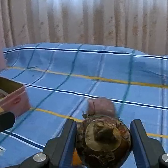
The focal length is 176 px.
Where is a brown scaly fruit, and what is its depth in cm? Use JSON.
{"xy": [104, 148], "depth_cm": 10.1}
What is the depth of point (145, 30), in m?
1.857
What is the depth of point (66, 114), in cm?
30.4
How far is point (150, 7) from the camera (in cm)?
181.9
